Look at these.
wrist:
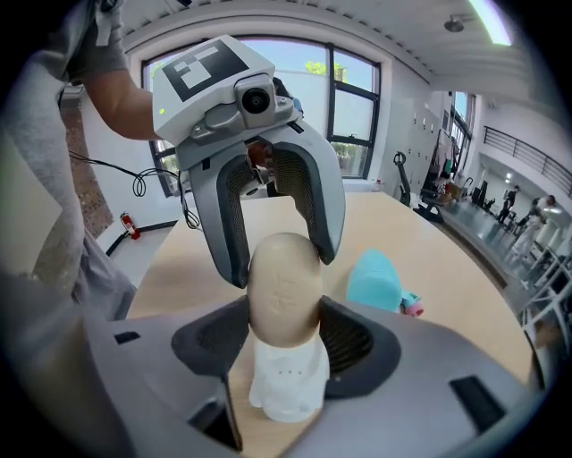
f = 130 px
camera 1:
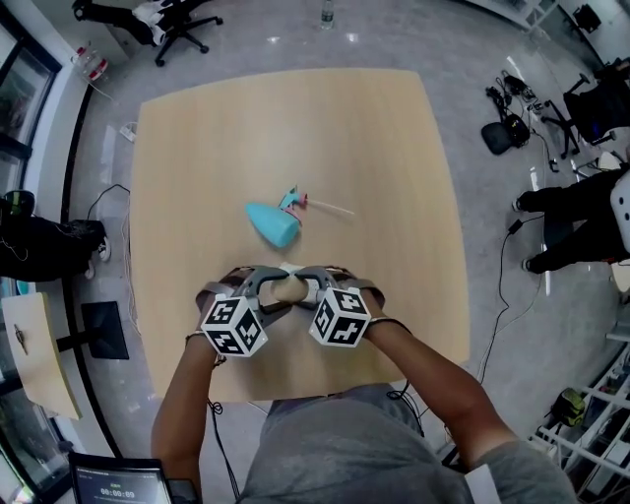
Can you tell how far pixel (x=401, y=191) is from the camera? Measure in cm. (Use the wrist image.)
142.6
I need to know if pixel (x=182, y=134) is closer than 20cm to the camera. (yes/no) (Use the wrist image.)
Yes.
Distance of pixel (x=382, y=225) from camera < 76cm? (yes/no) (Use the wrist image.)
Yes.
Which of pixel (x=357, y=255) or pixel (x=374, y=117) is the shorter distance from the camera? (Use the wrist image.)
pixel (x=357, y=255)
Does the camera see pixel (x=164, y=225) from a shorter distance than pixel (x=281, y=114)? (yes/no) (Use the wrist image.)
No.
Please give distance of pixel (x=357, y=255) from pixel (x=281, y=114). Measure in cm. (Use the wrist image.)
31.5
